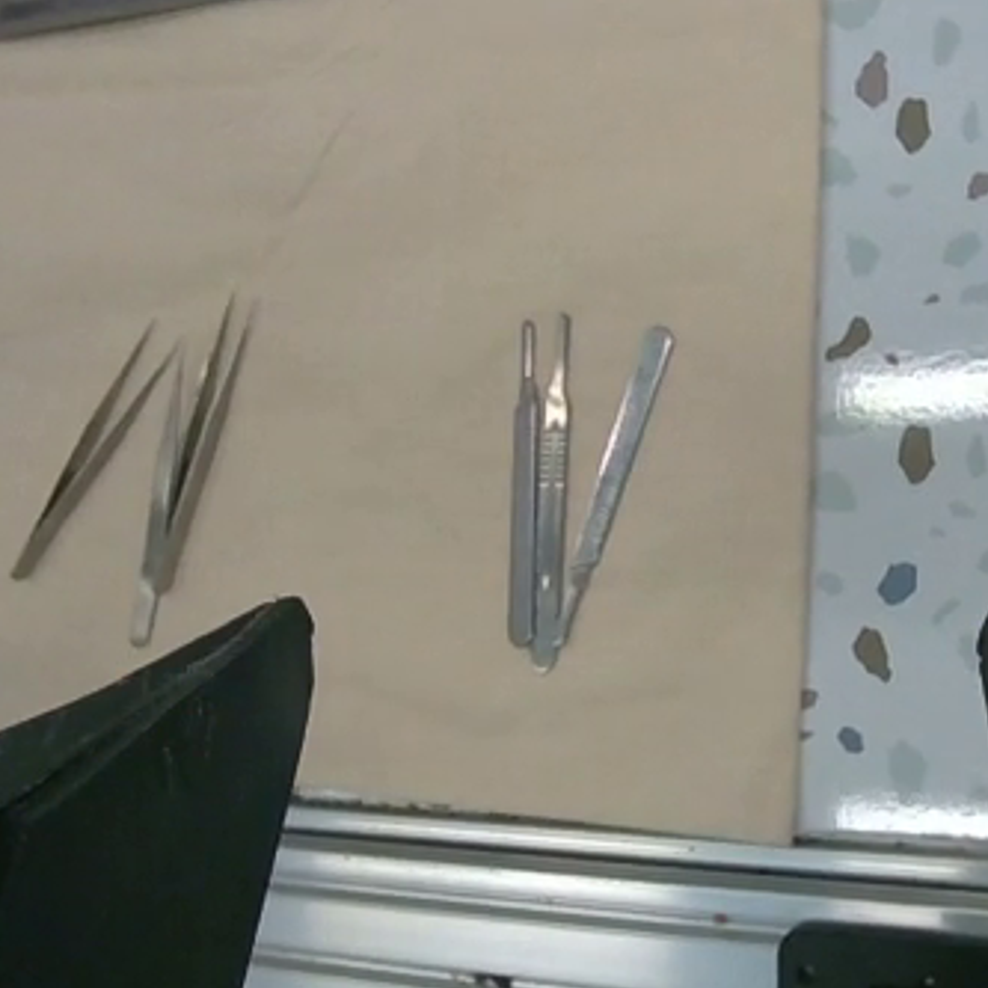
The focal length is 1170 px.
Prompt: Looking at the image, how far left or right of the fingertips is the tweezers at pixel (x=108, y=428)?
Response: 9.5 inches to the left.

Prompt: Along the gripper's pointing direction, how far is the fingertip plane from the tweezers at pixel (x=108, y=428)?
Response: Around 10.6 inches.

